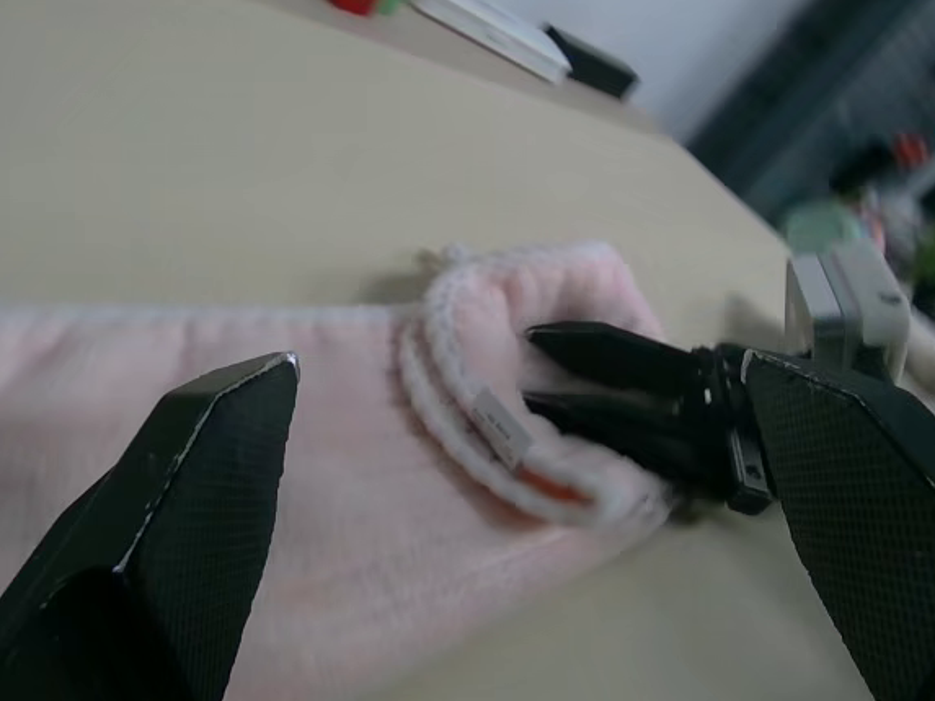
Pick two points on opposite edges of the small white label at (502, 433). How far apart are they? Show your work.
Actual size ≈ 2.3 cm
Edge pixels: (475, 403), (523, 456)
Size in pixels = √((523 - 475)² + (456 - 403)²) = 72 px
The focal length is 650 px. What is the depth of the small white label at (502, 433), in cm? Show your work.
Depth = focal length × actual size / size in pixels = 650 × 2.3 / 72 = 20.8 cm
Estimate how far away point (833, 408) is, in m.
0.077
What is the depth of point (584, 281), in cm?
28.5
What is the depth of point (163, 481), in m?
0.063
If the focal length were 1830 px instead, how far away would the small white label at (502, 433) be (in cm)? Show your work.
Depth = focal length × actual size / size in pixels = 1830 × 2.3 / 72 = 58.5 cm
